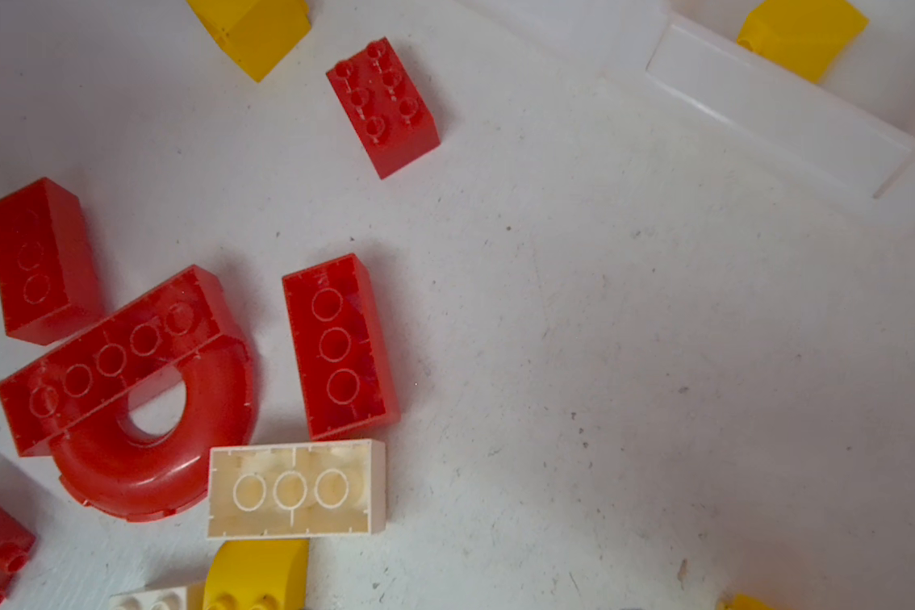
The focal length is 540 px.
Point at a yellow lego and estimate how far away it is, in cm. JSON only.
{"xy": [246, 4], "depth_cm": 24.9}
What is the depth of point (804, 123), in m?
0.191
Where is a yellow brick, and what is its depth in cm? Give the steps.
Position in the image: (800, 27)
Edge pixels: (766, 0), (835, 57)
Size in the image = sqrt((835 - 766)^2 + (57 - 0)^2) = 89 px
True size ≈ 3.3 cm
Distance = focal length * true size / size in the image = 540 * 3.3 / 89 = 20.0 cm
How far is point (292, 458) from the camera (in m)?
0.209
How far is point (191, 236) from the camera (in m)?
0.263
